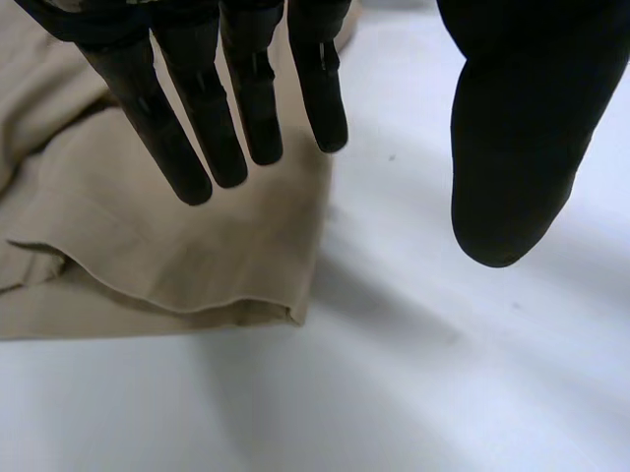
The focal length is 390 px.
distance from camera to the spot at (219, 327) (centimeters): 21.1
